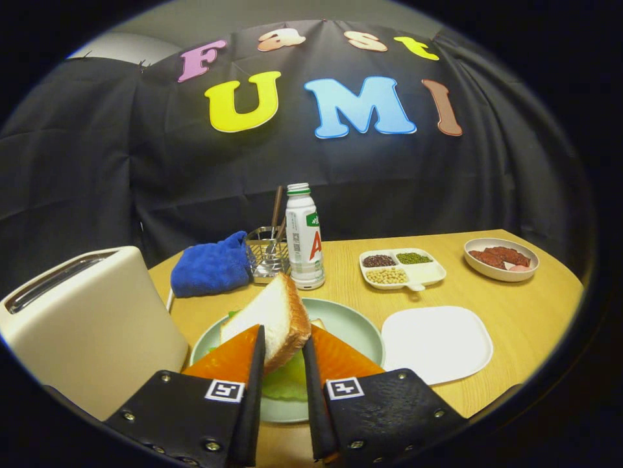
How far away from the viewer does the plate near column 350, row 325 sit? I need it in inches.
Approximately 9.9 inches.
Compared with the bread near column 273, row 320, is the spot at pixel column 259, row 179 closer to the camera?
no
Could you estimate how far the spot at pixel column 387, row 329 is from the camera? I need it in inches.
Maybe 9.2 inches.
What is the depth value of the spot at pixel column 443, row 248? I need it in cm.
It's about 48.0 centimetres away.
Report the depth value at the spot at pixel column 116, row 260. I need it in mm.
116 millimetres or so.
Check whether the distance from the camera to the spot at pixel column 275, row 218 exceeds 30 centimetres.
yes
